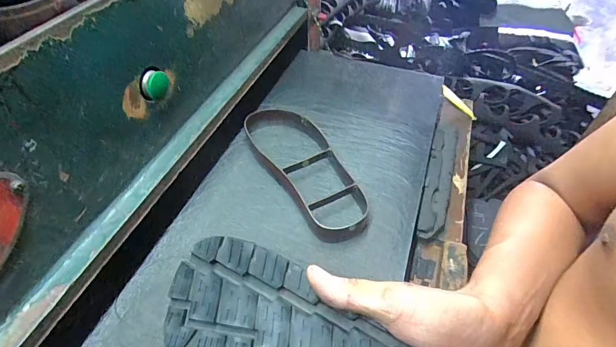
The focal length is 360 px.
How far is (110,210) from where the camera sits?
17.28 inches

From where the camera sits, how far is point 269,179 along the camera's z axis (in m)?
0.604

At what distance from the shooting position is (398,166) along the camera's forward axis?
0.628 metres

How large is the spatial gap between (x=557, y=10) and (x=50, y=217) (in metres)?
2.792

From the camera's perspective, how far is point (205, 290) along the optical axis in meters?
0.258

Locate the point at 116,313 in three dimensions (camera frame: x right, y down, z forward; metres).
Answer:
(-0.241, 0.176, 0.450)

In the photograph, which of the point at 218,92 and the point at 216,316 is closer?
the point at 216,316

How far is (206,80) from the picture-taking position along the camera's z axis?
1.852 ft

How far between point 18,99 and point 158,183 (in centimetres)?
18.8

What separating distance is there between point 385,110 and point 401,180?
0.624 ft

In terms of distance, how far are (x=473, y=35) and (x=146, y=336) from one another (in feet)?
7.197

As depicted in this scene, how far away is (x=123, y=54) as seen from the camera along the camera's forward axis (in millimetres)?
407

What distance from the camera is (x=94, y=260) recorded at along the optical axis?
40.1cm

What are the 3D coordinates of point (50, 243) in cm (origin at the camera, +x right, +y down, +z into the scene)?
(-26.8, 7.2, 37.2)

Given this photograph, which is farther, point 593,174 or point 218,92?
point 218,92

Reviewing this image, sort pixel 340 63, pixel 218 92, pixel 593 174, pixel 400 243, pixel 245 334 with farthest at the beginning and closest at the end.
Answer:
pixel 340 63, pixel 218 92, pixel 400 243, pixel 593 174, pixel 245 334

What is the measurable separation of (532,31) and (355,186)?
84.97 inches

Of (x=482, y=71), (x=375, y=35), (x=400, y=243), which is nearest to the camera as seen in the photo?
(x=400, y=243)

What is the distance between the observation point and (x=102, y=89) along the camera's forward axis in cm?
39.5

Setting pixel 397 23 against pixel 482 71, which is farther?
pixel 397 23

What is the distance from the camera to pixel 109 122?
0.415 m

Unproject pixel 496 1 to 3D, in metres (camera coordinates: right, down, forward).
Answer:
(1.179, -1.076, 2.233)

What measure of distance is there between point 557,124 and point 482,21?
947 mm
